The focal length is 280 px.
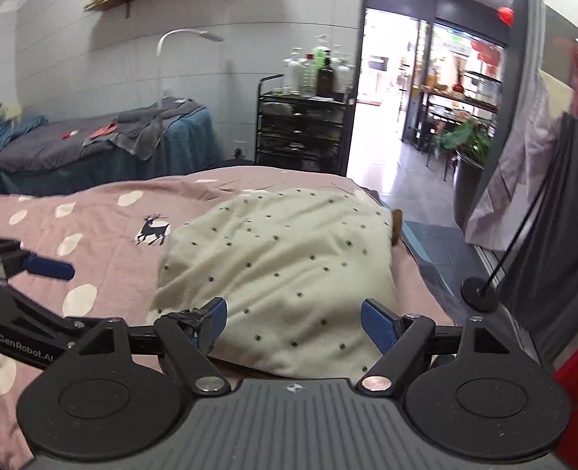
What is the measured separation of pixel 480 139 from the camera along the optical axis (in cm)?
182.9

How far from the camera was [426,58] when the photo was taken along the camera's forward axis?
10.133 feet

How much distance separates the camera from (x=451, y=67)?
306.5 cm

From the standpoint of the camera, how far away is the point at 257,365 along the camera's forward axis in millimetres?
208

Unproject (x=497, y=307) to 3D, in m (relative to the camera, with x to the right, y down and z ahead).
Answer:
(1.087, 0.383, 1.151)

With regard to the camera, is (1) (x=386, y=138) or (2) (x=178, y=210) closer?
(2) (x=178, y=210)

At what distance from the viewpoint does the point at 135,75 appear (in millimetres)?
1366

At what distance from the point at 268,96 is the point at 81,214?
29.60 inches

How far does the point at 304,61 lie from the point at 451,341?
1.095 m

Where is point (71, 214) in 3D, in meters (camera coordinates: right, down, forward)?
(-0.509, -0.047, 0.519)

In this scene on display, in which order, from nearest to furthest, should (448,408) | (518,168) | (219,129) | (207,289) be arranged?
(448,408)
(207,289)
(518,168)
(219,129)

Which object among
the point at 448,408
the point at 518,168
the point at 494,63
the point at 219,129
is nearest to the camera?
the point at 448,408

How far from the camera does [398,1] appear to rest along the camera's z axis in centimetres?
269.6

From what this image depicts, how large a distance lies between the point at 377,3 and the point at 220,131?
3.313m

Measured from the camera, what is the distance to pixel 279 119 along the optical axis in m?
1.002

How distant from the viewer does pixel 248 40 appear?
119.9cm

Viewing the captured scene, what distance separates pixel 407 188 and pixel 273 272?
2583mm

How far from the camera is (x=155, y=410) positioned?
0.044 meters

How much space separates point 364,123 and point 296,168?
10.328ft

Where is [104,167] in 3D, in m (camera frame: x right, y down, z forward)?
(-0.741, -0.266, 0.939)

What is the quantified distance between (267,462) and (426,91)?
4296mm

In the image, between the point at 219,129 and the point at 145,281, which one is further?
the point at 219,129

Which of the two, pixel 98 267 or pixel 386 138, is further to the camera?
pixel 386 138
